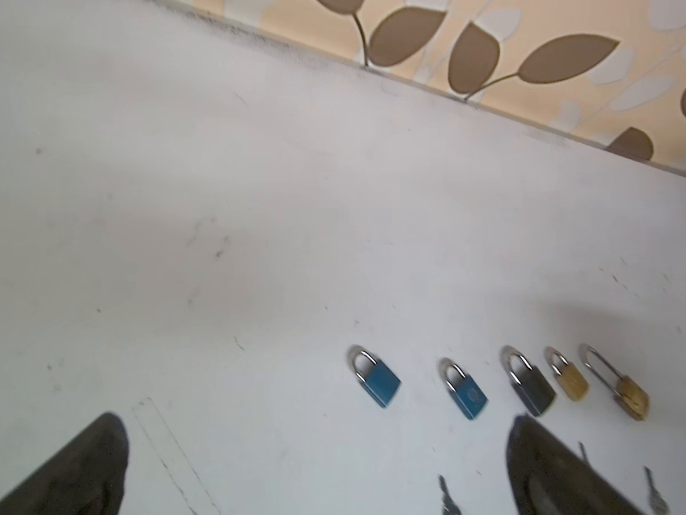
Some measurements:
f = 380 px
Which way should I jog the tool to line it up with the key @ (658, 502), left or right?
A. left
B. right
B
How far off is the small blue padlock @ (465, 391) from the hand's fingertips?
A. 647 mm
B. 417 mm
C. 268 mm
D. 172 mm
C
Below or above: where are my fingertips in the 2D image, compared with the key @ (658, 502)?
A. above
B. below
A
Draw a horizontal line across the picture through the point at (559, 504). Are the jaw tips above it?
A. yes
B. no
A
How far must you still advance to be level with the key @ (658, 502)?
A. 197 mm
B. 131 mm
B
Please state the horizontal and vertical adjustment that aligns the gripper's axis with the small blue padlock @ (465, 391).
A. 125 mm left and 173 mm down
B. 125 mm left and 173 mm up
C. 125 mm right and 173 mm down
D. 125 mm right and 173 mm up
C
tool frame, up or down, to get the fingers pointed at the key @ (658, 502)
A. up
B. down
B
